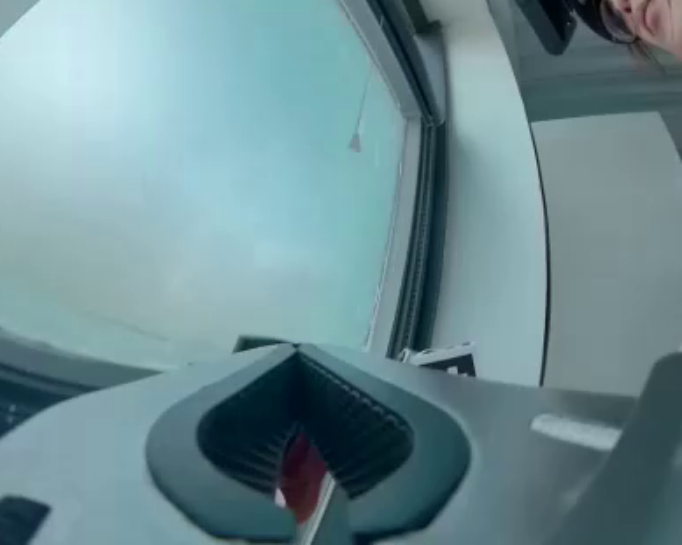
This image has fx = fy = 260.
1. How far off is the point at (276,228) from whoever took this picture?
13.3 in, roughly.
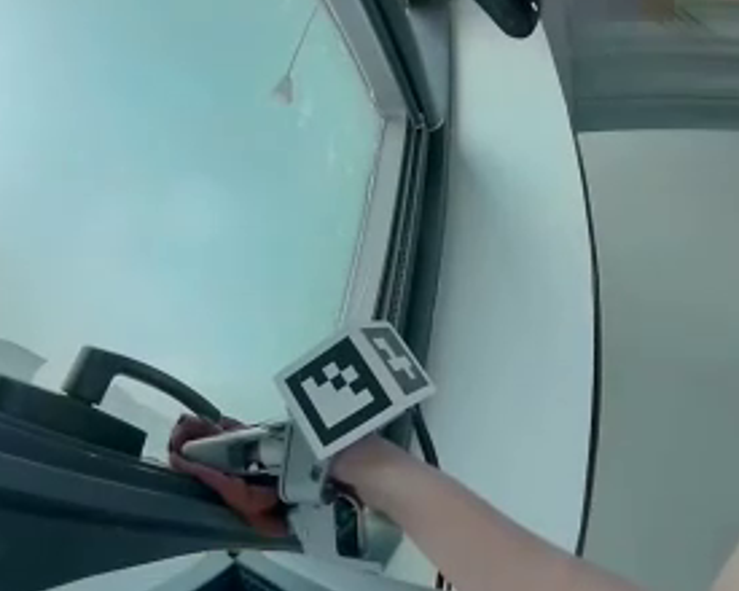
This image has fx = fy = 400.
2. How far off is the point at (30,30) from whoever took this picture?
7.8 in, roughly.
